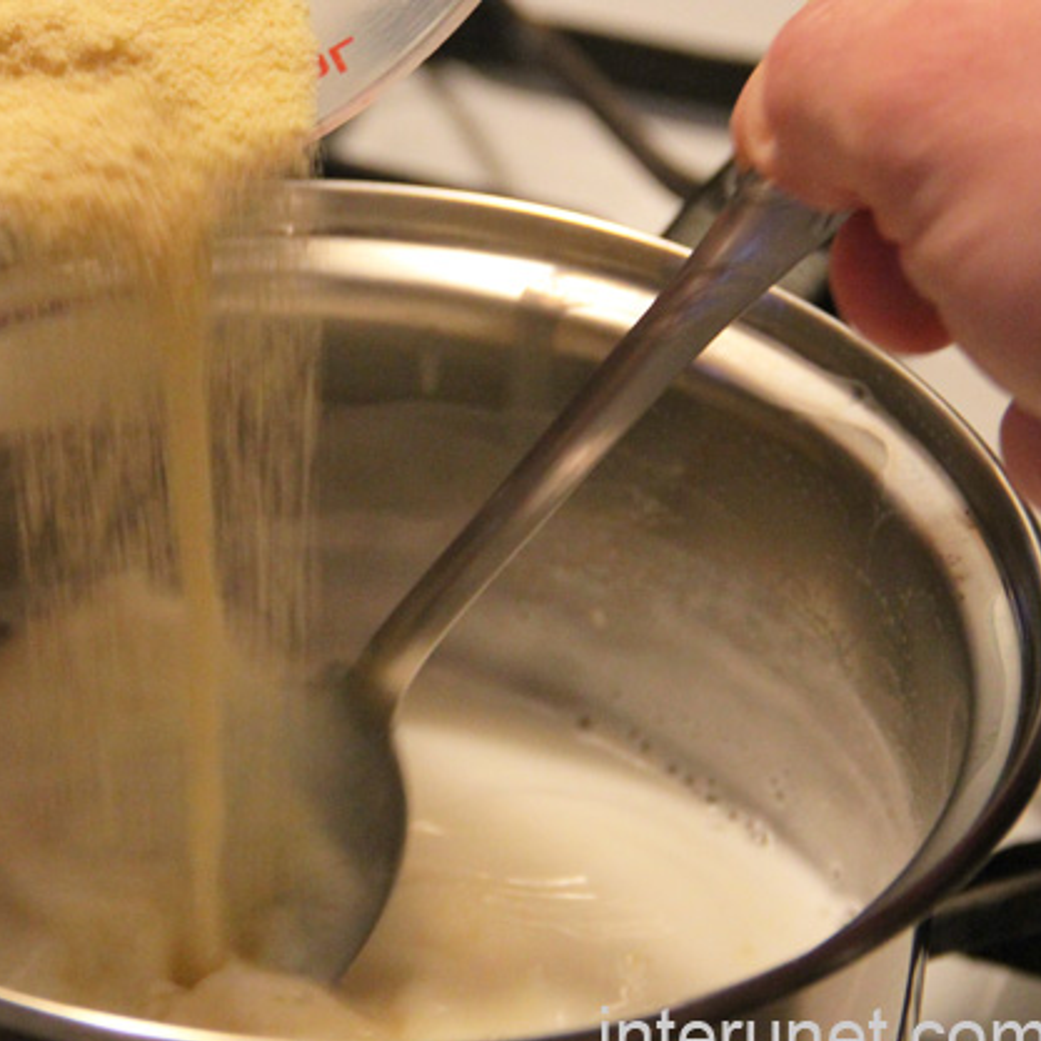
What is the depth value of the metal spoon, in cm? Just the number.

30.6

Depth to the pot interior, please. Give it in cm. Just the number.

33.3

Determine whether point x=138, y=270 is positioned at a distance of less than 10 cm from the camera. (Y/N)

N

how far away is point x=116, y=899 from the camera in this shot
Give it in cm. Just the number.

32.4

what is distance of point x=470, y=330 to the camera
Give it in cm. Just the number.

32.8

